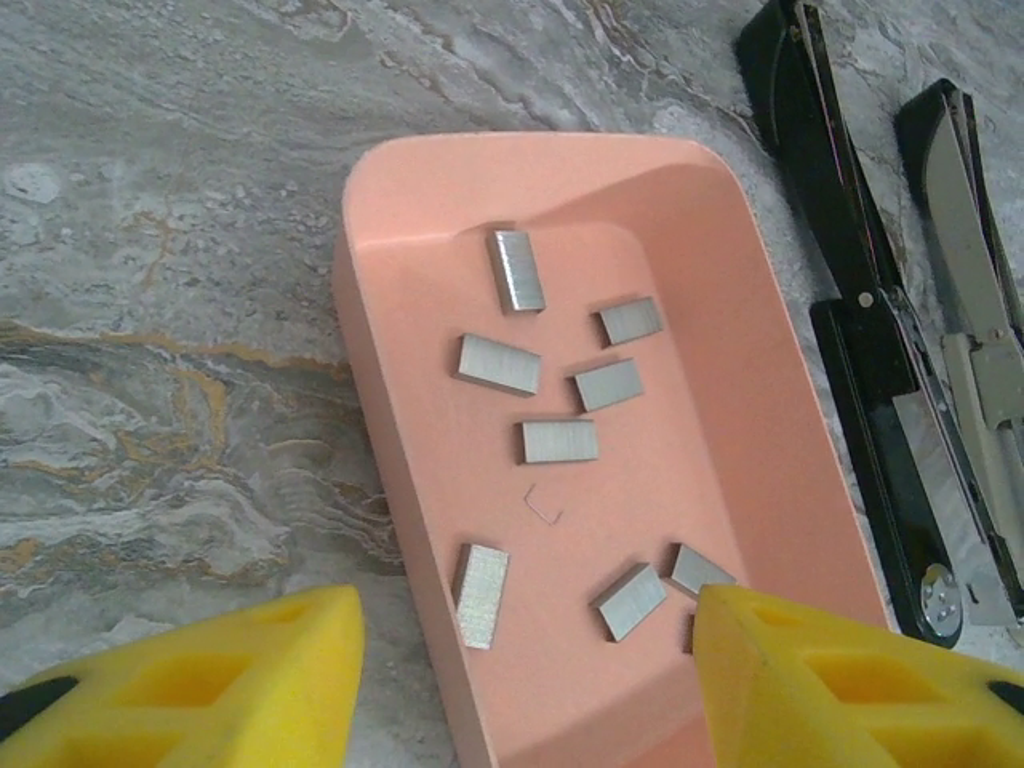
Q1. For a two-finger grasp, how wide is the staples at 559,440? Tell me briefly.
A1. I'd say 1.3 cm.

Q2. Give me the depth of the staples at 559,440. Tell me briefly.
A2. Estimated at 19.0 cm.

